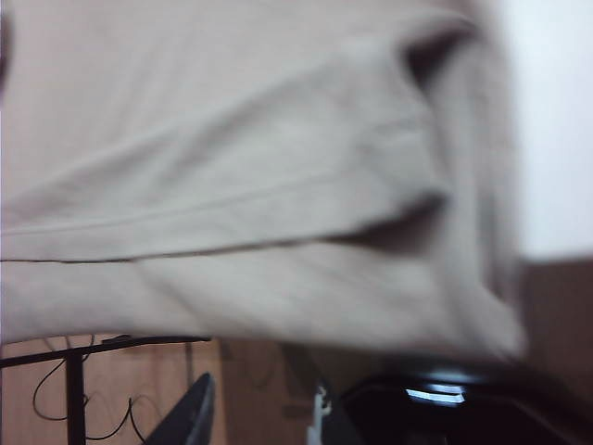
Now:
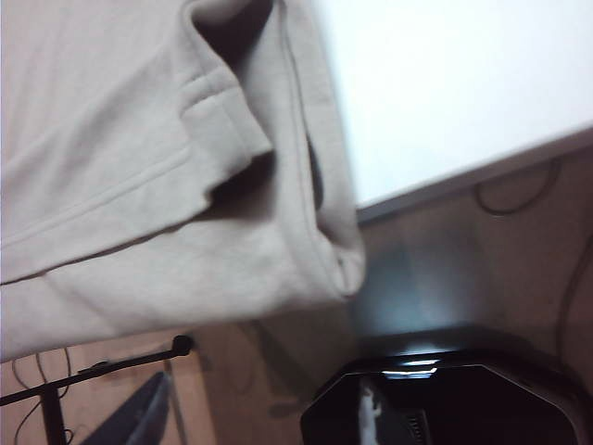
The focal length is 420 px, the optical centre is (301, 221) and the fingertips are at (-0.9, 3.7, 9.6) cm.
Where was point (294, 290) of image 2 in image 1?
[438, 336]
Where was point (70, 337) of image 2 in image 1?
[150, 328]
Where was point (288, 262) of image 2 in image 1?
[437, 306]
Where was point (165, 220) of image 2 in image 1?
[287, 234]
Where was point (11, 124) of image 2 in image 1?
[121, 109]
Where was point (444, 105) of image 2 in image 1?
out of view
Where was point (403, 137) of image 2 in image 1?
out of view
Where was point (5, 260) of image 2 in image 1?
[92, 240]
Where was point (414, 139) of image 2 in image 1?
out of view
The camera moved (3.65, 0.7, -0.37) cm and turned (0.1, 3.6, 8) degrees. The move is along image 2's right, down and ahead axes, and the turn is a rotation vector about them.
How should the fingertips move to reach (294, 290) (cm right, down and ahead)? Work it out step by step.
Same point in image 1: (438, 336)
Lens distortion: small
With the camera's turn undone = (438, 336) rotated by (-0.1, -3.6, -8) degrees = (424, 317)
Parallax in x = 424 - 294 = 130 px
Pixels from centre = 424 - 301 = 123 px
Depth = (focal length · move right - pixels from centre · move ahead) / parallax = (420 · 3.65 - 123 · (-0.37)) / 130 = (1533 - (-45.51)) / 130 = 1578.51 / 130 = 12.1 cm
Right of the camera = (x - centre x) · depth / focal length = (294 - 301) · 12.1 / 420 = -0.2 cm
Down from the camera = (y - centre y) · depth / focal length = (290 - 221) · 12.1 / 420 = 2.0 cm
From the fingertips = (right, down, depth) - fingertips = (-0.2, 2.0, 12.1) - (-0.9, 3.7, 9.6) = (0.7, -1.7, 2.5) cm
Between the fingers? no
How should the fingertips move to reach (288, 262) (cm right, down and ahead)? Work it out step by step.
Same point in image 1: (437, 306)
Lens distortion: small
With the camera's turn undone = (437, 306) rotated by (-0.1, -3.6, -8) degrees = (419, 288)
Parallax in x = 419 - 288 = 131 px
Pixels from centre = 419 - 301 = 118 px
Depth = (focal length · move right - pixels from centre · move ahead) / parallax = (420 · 3.65 - 118 · (-0.37)) / 131 = (1533 - (-43.66)) / 131 = 1576.66 / 131 = 12.0 cm
Right of the camera = (x - centre x) · depth / focal length = (288 - 301) · 12.0 / 420 = -0.4 cm
Down from the camera = (y - centre y) · depth / focal length = (262 - 221) · 12.0 / 420 = 1.2 cm
From the fingertips = (right, down, depth) - fingertips = (-0.4, 1.2, 12.0) - (-0.9, 3.7, 9.6) = (0.5, -2.5, 2.4) cm
Between the fingers? no
